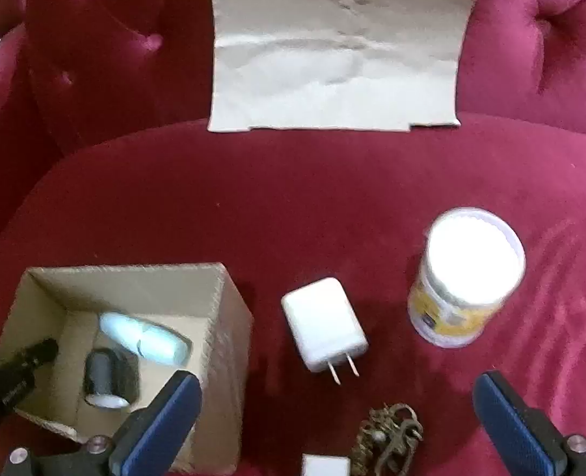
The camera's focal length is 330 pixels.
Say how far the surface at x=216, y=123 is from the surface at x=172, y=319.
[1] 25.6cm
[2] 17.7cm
[1]

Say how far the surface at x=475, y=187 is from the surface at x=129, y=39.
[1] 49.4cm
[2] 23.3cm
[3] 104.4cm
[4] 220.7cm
[1]

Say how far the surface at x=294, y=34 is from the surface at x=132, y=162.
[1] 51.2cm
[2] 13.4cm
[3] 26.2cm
[3]

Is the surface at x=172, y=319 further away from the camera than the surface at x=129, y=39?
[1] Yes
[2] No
[2]

